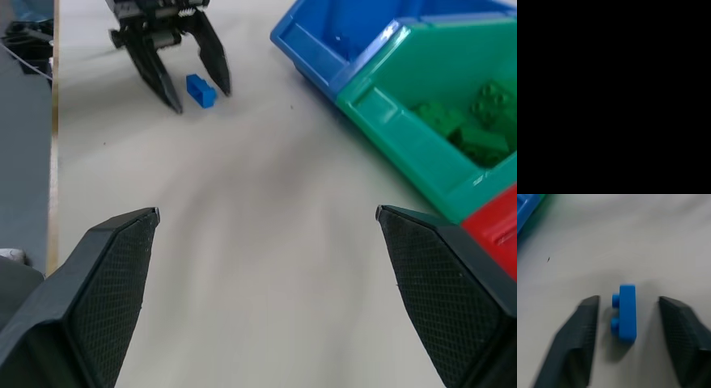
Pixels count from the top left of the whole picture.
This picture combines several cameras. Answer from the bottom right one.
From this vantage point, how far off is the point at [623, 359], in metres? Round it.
about 0.09 m
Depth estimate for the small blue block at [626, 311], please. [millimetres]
about 94 mm
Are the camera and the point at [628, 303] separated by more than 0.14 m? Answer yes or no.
no
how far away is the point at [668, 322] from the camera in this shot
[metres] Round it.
about 0.09 m
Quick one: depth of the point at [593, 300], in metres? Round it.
about 0.10 m
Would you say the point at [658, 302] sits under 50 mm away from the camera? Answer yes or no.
no
